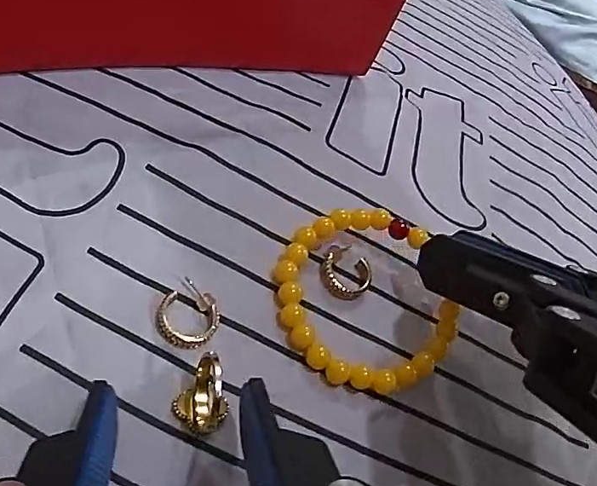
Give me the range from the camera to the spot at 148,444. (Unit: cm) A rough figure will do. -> Approximately 12 cm.
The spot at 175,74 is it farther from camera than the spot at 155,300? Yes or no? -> Yes.
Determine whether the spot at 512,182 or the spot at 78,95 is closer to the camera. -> The spot at 78,95.
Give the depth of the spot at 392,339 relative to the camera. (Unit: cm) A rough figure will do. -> Approximately 17 cm.
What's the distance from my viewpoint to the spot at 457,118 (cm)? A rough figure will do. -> Approximately 27 cm.
